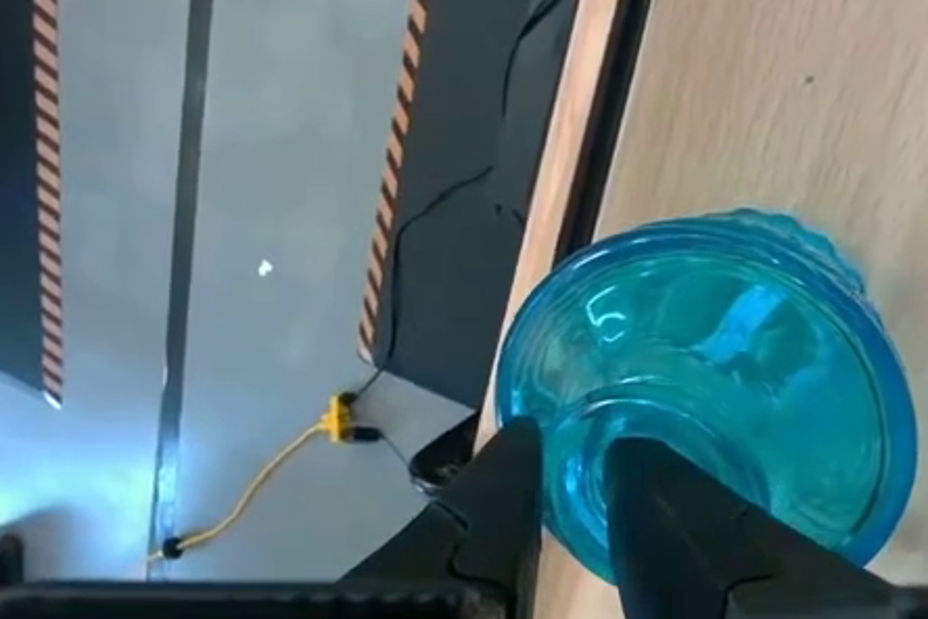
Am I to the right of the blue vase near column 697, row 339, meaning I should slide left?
no
